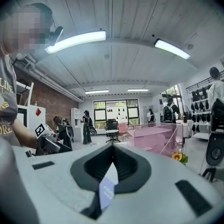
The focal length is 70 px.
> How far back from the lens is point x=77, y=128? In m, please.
The depth is 3.444 metres.
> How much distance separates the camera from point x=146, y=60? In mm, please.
Around 1640 millimetres.
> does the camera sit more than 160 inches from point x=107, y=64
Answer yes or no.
no
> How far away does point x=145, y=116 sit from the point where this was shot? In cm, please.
425.1 centimetres or so.
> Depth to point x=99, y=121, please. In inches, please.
182.0 inches, roughly.
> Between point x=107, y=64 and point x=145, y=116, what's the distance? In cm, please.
I get 389.8 centimetres.
